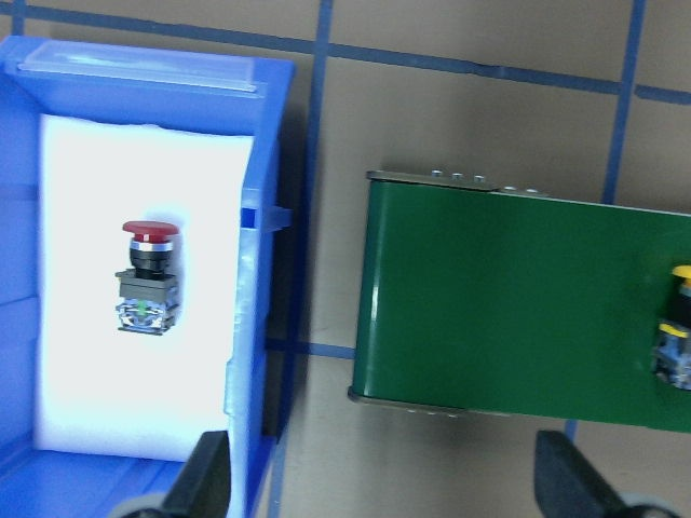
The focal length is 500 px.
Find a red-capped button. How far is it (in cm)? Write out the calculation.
Pixel: (147, 231)
Edges: (129, 232), (178, 232)
Apparent size = 178 - 129 = 49 px
Real size ≈ 3.2 cm
Depth = focal length · real size / apparent size = 500 · 3.2 / 49 = 32.7 cm
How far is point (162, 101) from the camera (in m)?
0.343
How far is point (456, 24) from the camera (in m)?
0.386
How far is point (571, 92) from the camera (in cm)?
39.0
